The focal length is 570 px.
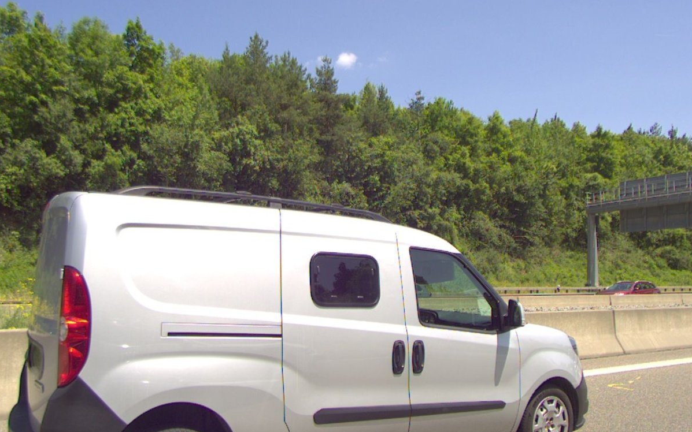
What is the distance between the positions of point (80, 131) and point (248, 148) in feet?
35.6

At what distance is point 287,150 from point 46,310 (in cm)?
3986

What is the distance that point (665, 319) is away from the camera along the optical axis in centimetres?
1237

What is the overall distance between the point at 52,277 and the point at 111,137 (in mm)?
35175

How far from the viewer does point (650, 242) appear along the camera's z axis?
69.2 meters

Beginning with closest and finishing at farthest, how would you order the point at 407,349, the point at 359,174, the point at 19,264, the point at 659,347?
the point at 19,264 → the point at 407,349 → the point at 659,347 → the point at 359,174

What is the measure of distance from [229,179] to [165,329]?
1504 inches

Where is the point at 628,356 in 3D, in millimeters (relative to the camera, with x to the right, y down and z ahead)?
(4952, 2402, 10370)

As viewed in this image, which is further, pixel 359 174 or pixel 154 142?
pixel 359 174

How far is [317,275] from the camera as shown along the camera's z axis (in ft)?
11.3

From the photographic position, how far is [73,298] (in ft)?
8.71

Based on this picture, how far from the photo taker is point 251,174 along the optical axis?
1624 inches

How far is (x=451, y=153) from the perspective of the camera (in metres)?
52.7

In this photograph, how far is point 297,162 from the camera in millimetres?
41454

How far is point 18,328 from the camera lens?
2.49 m

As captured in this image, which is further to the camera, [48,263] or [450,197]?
[450,197]

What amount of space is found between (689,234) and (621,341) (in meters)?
66.6

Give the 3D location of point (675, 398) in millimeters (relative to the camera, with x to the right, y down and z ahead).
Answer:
(3946, 2121, 7065)

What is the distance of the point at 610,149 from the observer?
2661 inches

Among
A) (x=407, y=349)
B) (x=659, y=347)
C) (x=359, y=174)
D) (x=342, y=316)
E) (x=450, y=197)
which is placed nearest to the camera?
(x=342, y=316)

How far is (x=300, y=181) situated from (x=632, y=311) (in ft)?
106

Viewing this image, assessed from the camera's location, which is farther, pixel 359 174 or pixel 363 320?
pixel 359 174

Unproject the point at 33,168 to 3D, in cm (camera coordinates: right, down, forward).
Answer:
(-1813, -268, 3188)
